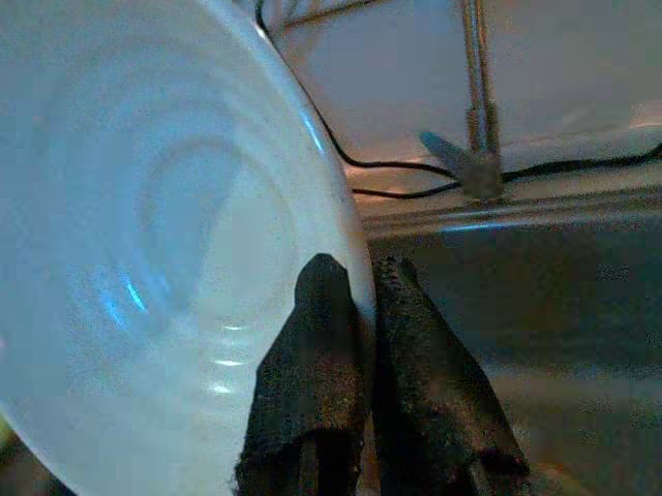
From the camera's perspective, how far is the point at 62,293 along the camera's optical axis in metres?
0.157

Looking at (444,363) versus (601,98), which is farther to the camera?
(601,98)

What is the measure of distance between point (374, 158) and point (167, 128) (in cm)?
33.4

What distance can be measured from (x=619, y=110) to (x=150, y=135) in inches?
16.13

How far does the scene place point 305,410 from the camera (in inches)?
2.23

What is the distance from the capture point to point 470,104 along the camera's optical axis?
1.287ft

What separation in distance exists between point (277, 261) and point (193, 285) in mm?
43

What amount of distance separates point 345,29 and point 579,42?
20.9 centimetres

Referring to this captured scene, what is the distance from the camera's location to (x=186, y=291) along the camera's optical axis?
0.504 feet

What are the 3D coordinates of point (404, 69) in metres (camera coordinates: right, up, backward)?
(0.071, 0.167, -0.396)

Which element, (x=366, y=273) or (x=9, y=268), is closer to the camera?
(x=366, y=273)

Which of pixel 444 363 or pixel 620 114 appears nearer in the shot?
pixel 444 363

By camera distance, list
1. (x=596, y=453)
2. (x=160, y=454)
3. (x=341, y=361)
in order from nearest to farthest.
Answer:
(x=341, y=361) → (x=160, y=454) → (x=596, y=453)

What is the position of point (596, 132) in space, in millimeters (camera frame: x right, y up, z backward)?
(250, 104, -386)

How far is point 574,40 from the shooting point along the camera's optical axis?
0.358m

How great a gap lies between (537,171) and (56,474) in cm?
43.0

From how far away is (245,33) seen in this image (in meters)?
0.069

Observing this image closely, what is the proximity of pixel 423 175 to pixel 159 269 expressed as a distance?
32.7cm

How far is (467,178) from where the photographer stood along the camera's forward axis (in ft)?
1.159

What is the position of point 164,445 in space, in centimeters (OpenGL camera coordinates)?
(-5.8, -7.1, -14.4)

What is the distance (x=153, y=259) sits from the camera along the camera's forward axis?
155mm

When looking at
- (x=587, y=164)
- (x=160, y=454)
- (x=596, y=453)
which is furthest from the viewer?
(x=587, y=164)

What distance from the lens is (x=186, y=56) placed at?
0.106 metres
